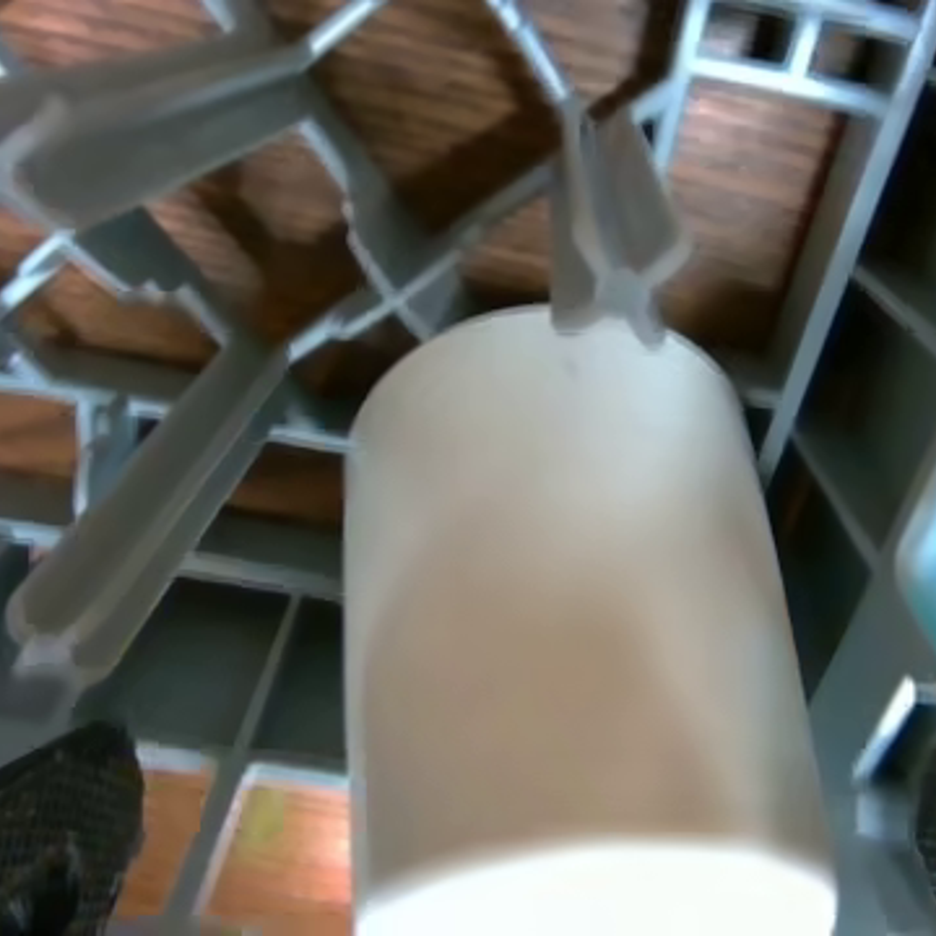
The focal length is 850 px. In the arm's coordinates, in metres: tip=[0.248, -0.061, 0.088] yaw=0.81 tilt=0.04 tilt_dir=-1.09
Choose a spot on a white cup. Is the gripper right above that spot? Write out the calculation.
White cup: pixel (573, 599)
Spot straight below the gripper: (527, 770)
Offset right in the image ≈ 0.005 m
Offset up in the image ≈ 0.015 m
Image right, in the arm's axes = (cos(yaw), sin(yaw)) = (cos(0.81), sin(0.81)) = (0.689, 0.724)
Image up, in the arm's axes = (-sin(yaw), cos(yaw)) = (-0.724, 0.689)
Move = offset right × image right + offset up × image up = 0.005 × (0.689, 0.724) + 0.015 × (-0.724, 0.689) = (-0.007, 0.014) m
New position = tip + move = (0.248, -0.061) + (-0.007, 0.014) = (0.241, -0.047) m
Length of the move = √((-0.007)² + 0.014²) = 0.016 m
Lined up (within 0.02 m)? 0.016 < 0.02, so yes
